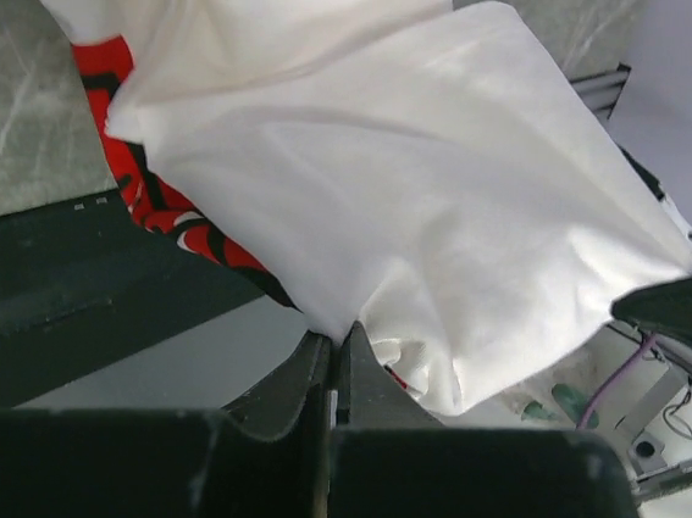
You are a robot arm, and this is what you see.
Work out how far the surface at (208, 90) is from the camera's viewpoint. 20.6 centimeters.
delta depth the surface at (150, 271) vs the surface at (516, 212)? 10.0 centimeters.
Estimate the distance between the camera and the surface at (145, 335). 31.7 centimeters.
Which of the two, the surface at (596, 507) or the surface at (254, 367), is further from the camera? The surface at (254, 367).
how far away is the surface at (232, 11) from the camera in this shot 19.4 centimeters.
